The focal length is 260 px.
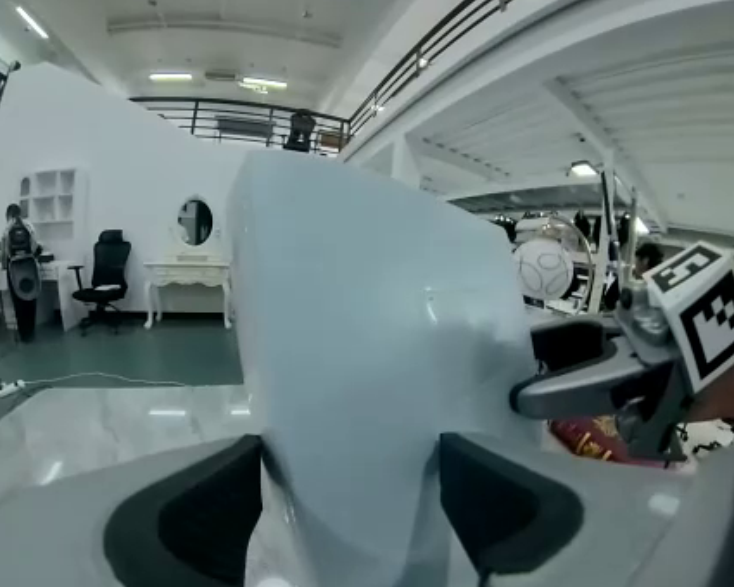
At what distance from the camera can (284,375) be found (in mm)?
79

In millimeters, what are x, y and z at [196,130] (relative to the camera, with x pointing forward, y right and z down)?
(3763, -3043, -3027)

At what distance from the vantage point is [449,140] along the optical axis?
3.14 meters

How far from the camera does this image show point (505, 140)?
110.71 inches

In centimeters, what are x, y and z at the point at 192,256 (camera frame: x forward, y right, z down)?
(274.2, -208.5, -46.9)

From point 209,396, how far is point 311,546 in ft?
1.43

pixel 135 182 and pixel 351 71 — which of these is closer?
pixel 135 182

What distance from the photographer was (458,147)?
10.785 ft

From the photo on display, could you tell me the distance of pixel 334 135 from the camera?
190.80 inches

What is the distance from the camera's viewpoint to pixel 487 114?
2.29 metres

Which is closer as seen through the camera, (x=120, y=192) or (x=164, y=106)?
(x=120, y=192)

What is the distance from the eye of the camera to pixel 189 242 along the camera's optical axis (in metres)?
2.73

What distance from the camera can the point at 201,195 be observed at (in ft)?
8.98

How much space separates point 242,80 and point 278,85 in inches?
39.06

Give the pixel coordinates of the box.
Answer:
[368,392]

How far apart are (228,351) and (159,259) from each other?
1.57 metres

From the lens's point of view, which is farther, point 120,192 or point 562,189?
point 120,192

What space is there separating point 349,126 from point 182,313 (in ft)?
15.04
